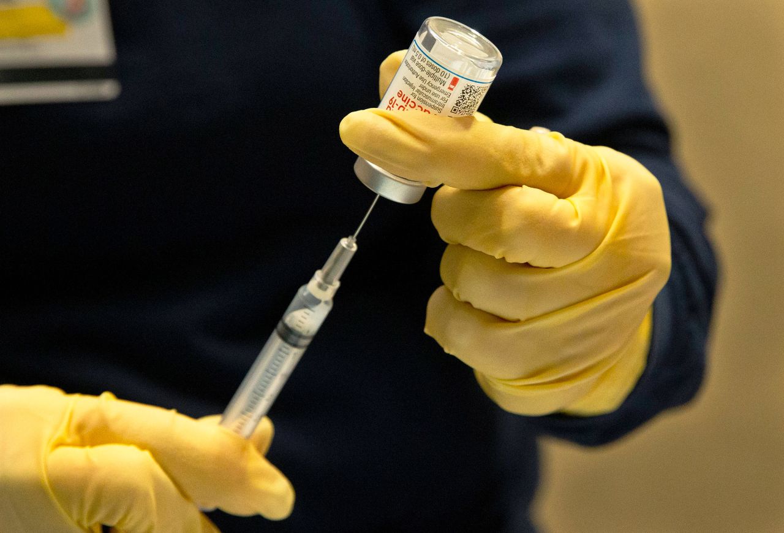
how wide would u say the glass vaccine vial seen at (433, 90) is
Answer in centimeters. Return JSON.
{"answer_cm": 2.1}

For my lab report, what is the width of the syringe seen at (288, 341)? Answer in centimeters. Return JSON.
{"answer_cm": 1.1}

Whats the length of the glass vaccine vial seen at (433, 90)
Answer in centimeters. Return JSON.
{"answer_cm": 4.6}

